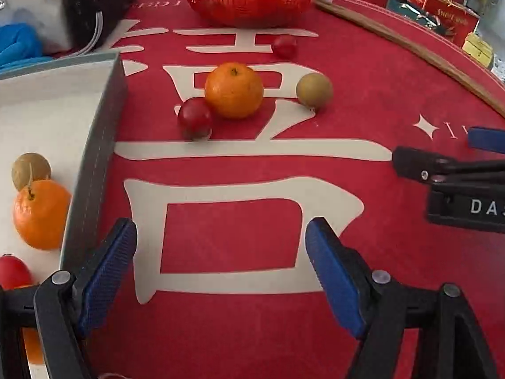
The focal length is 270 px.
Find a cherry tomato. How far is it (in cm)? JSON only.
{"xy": [9, 271], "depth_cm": 8.7}
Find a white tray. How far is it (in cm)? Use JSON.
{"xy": [18, 119], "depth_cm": 18.0}
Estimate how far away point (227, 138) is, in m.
0.168
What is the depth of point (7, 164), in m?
0.152
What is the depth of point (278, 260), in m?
0.120
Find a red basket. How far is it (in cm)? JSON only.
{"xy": [245, 9], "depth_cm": 23.0}
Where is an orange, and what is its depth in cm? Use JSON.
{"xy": [232, 87], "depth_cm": 15.7}
